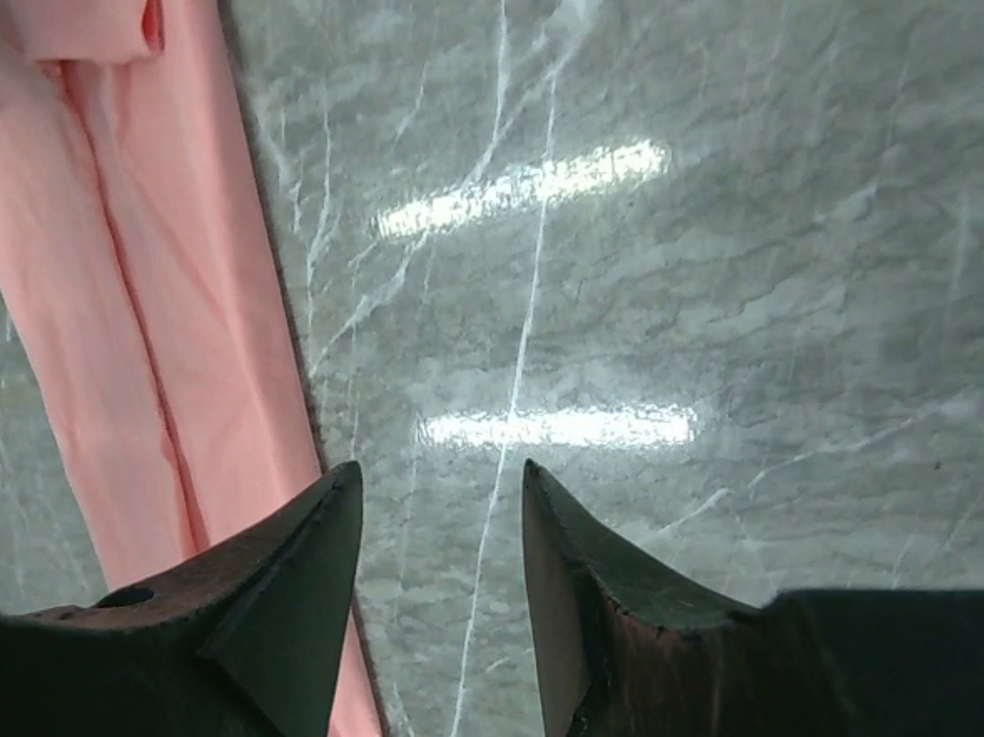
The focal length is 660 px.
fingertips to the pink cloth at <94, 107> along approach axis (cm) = 23.9
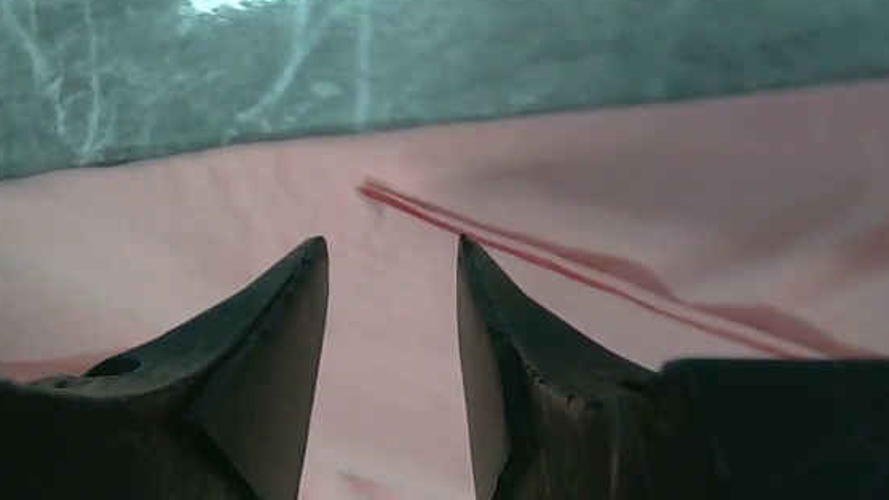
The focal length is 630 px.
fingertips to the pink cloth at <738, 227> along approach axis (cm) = 1.5
